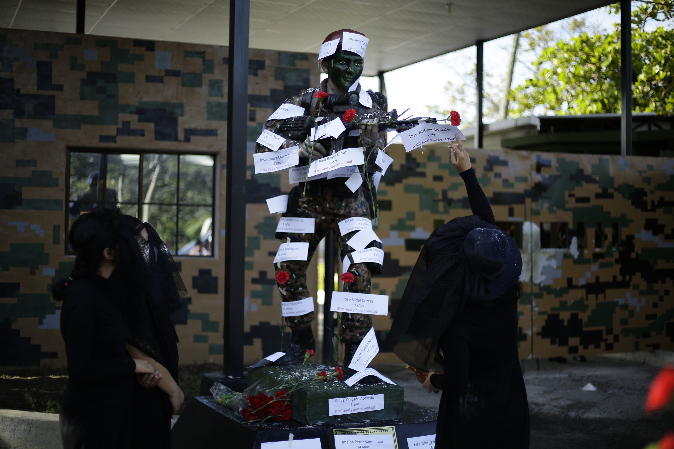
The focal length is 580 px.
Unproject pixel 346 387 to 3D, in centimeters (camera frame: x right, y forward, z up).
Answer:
(4, 267, -75)

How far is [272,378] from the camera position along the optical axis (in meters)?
2.75

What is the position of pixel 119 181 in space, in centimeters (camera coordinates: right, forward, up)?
(-199, 534, 40)

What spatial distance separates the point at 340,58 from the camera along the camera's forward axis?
2.89 m

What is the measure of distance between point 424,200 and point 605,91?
6906 mm

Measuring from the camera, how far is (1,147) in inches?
194

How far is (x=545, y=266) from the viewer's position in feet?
19.2

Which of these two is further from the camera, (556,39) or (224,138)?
(556,39)

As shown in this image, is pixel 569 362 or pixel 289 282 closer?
pixel 289 282

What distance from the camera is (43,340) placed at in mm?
4965

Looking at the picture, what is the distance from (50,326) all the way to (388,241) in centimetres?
304

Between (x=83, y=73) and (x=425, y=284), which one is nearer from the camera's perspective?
(x=425, y=284)

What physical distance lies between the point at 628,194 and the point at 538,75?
1053 cm

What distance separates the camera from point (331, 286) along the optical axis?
211 inches

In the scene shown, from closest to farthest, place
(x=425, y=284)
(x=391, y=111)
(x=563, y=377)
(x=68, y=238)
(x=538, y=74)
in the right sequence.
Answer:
(x=425, y=284), (x=391, y=111), (x=68, y=238), (x=563, y=377), (x=538, y=74)

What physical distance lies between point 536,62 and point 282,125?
39.9 feet

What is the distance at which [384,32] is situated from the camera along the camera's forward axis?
7469 mm

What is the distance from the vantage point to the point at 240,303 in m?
3.36

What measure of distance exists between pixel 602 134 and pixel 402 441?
282 inches

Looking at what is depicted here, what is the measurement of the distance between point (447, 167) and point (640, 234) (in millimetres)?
2419

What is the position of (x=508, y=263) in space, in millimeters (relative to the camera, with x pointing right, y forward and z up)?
(552, 1881, -124)

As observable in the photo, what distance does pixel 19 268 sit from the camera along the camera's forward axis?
16.2 ft

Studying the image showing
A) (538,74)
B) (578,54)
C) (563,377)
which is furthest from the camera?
(538,74)
